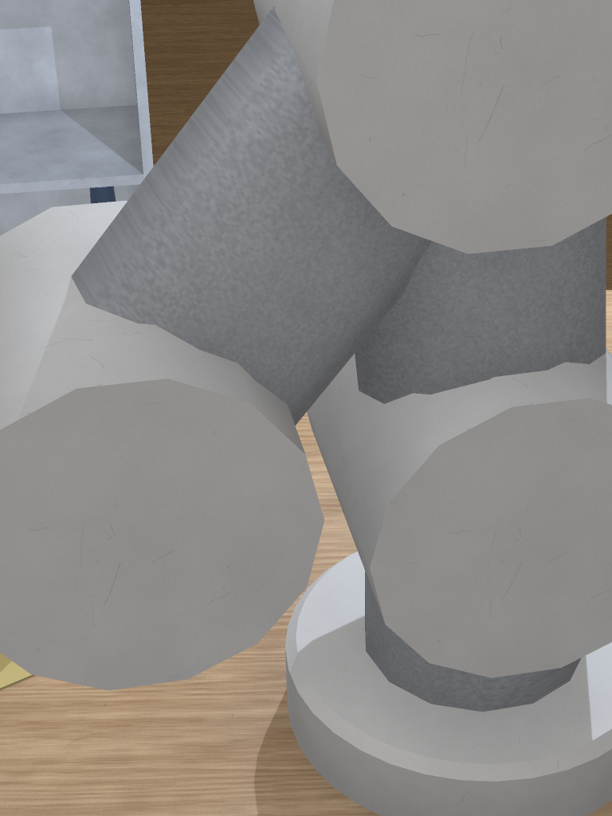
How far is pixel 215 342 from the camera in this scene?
0.417 metres

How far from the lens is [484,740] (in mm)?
512

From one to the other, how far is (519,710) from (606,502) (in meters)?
0.100

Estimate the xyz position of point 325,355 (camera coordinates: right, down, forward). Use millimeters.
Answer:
(6, -15, 432)

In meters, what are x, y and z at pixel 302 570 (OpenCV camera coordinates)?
(-0.001, 0.047, 0.436)

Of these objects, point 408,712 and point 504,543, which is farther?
point 408,712

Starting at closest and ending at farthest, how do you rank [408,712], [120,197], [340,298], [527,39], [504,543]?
1. [527,39]
2. [340,298]
3. [504,543]
4. [408,712]
5. [120,197]

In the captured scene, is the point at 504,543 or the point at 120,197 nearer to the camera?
the point at 504,543

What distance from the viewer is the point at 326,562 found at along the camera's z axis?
654 mm

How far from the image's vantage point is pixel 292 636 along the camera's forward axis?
0.562 m

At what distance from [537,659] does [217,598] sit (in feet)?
0.392

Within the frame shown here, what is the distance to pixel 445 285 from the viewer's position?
43.7 centimetres

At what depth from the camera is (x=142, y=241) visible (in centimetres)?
42.2

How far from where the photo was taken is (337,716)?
524 mm

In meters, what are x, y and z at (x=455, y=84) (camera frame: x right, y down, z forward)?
(0.038, -0.082, 0.381)

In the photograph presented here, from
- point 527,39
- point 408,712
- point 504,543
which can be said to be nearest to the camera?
point 527,39

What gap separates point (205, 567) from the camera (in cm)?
42.8

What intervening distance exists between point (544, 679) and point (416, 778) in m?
0.058

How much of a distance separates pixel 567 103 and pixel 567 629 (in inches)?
7.09

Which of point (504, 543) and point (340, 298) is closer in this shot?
point (340, 298)

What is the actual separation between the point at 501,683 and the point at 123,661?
14.6 centimetres

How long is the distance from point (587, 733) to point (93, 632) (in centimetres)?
18.4

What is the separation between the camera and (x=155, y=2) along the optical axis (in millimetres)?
4098
